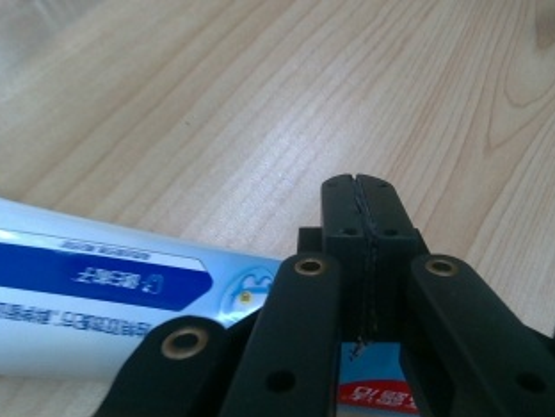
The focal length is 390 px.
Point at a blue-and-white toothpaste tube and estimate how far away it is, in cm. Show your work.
Location: (68, 282)
Edges: (81, 377), (115, 226)
Size in the image = √((115 − 81)² + (377 − 226)²) = 155 px
True size ≈ 4.0 cm
Distance = focal length × true size ÷ size in the image = 390 × 4.0 ÷ 155 = 10.1 cm
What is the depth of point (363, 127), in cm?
15.8
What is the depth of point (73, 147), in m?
0.140
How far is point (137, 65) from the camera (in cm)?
15.6
